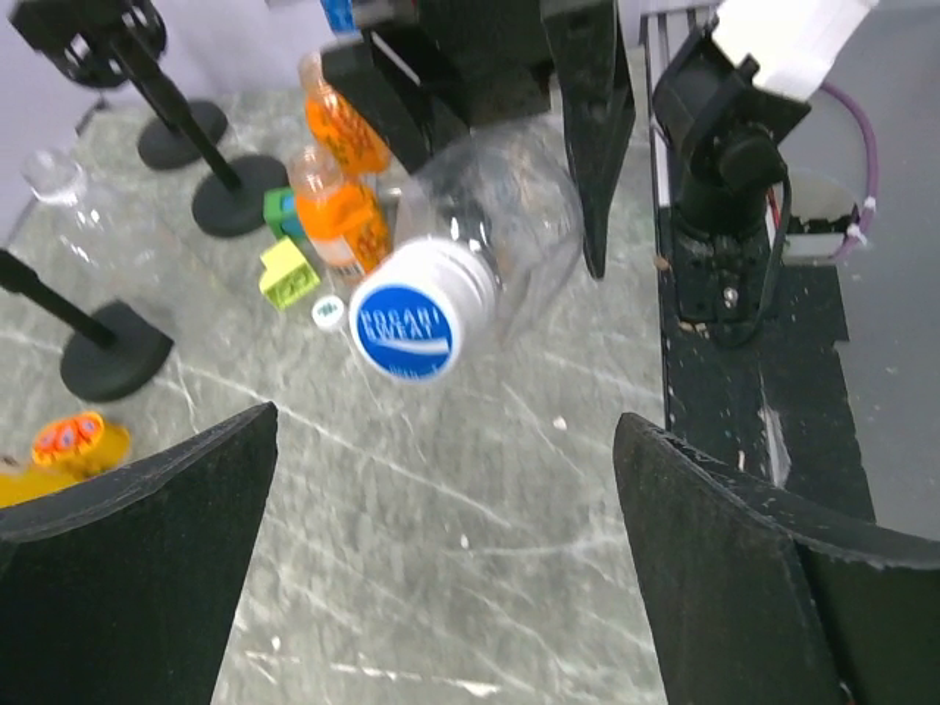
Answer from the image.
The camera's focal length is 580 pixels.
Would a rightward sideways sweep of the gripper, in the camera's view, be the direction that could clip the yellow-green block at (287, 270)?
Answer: no
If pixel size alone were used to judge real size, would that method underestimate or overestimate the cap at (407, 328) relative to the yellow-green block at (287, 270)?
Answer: overestimate
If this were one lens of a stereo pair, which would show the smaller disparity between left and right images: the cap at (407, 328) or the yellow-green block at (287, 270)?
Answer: the yellow-green block
